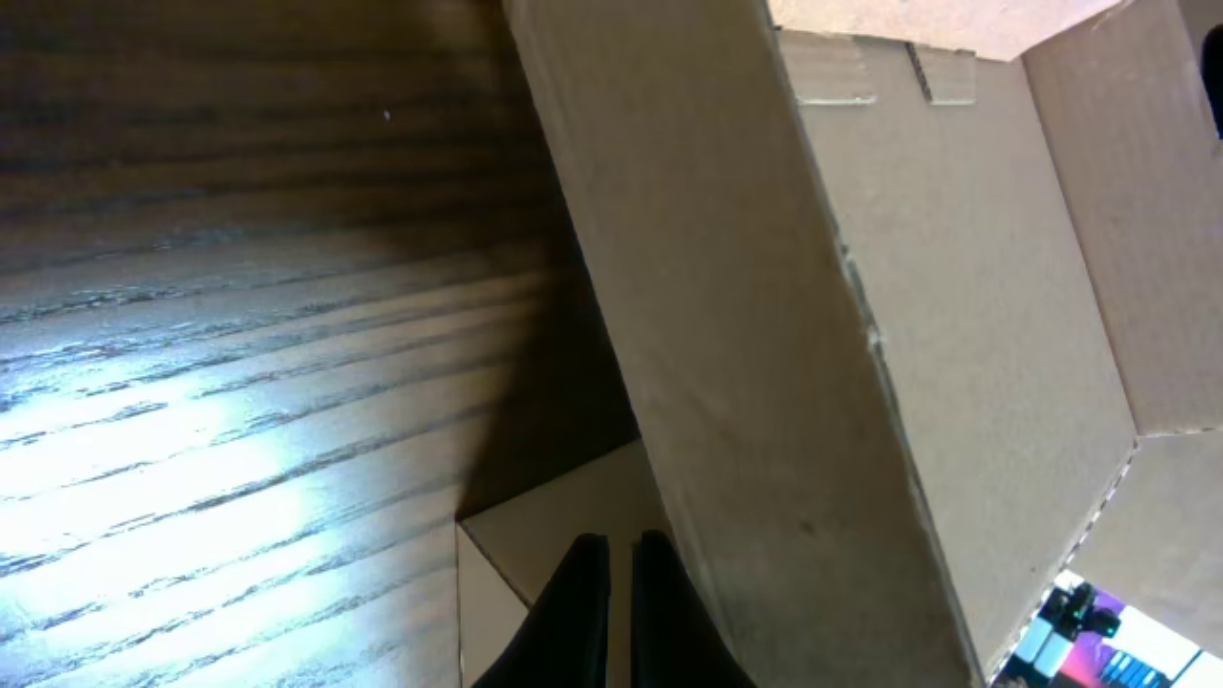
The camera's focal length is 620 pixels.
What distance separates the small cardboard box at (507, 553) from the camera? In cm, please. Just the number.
13.4
